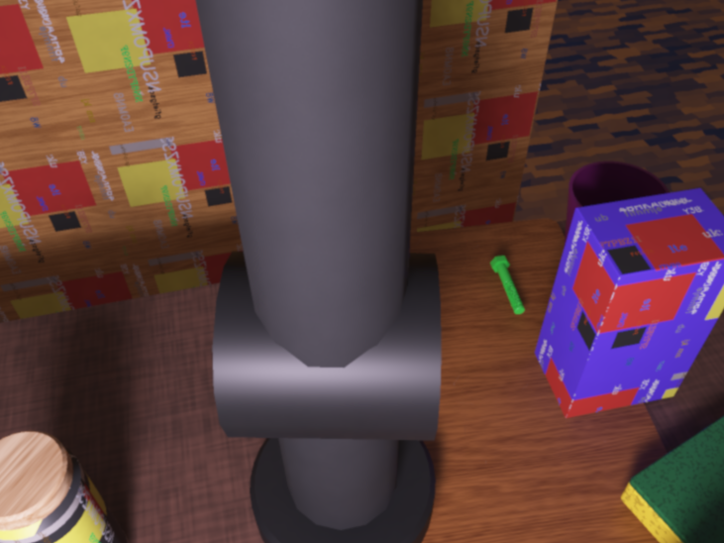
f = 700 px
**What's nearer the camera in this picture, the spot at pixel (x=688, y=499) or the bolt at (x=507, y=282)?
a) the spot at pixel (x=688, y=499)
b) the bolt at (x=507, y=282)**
a) the spot at pixel (x=688, y=499)

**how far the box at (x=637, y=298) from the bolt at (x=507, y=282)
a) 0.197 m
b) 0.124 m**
a) 0.197 m

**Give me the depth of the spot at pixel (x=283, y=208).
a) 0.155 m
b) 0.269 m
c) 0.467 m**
b) 0.269 m

